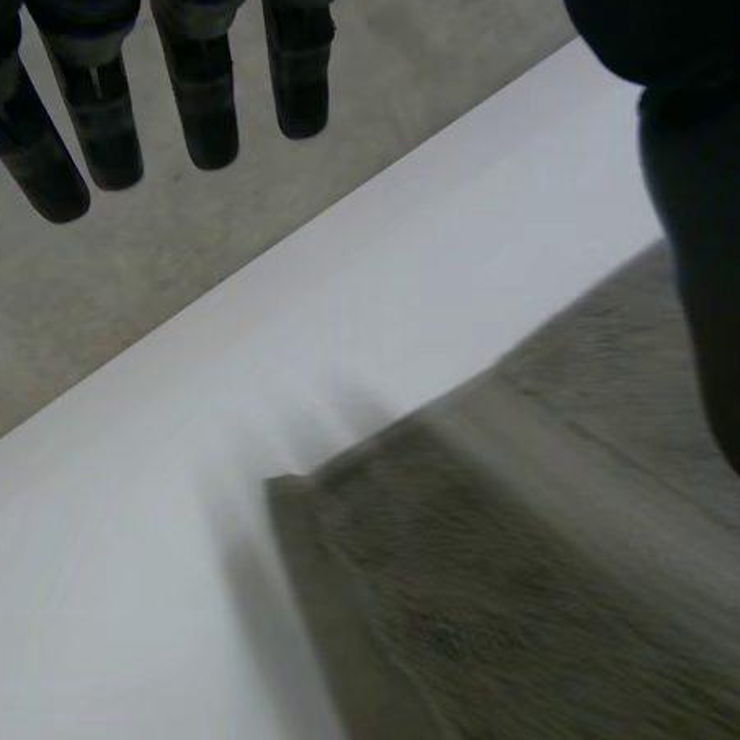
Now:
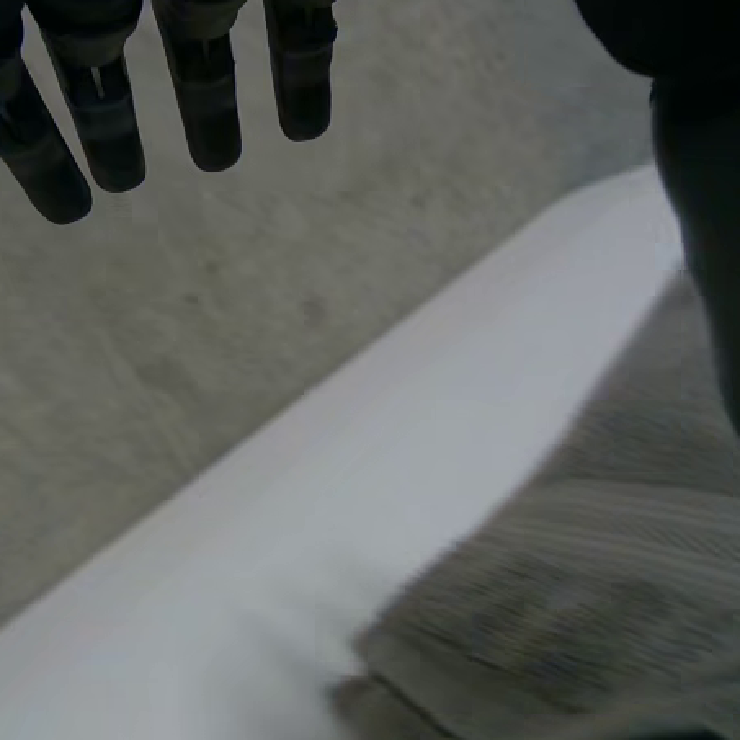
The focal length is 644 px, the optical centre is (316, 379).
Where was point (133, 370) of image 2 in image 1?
[363, 14]
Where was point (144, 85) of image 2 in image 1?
out of view
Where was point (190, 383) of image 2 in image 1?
[420, 36]
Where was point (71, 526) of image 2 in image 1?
[295, 184]
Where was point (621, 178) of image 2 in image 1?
out of view
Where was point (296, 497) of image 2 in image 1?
[574, 138]
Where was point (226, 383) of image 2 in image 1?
[456, 40]
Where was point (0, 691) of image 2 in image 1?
[263, 309]
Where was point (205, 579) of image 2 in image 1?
[479, 209]
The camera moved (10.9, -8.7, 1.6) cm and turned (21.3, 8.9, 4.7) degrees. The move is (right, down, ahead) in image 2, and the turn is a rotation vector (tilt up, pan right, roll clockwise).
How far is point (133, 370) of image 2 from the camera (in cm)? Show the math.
Same point in image 1: (363, 14)
Lens distortion: small
Without the rotation = (363, 14) rotated by (-21.3, -8.9, -4.7) degrees = (245, 287)
Shift in x = 245 - 133 = 112 px
Pixels from centre = 245 - 316 = -71 px
Depth = (focal length * move right - pixels from centre * move ahead) / shift = (644 * 10.9 - (-71) * 1.6) / 112 = (7019.6 - (-113.6)) / 112 = 7133.2 / 112 = 63.7 cm
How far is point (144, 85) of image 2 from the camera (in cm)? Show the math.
Same point in image 1: out of view, so can't triangulate
Depth by eye ~ 63.7 cm
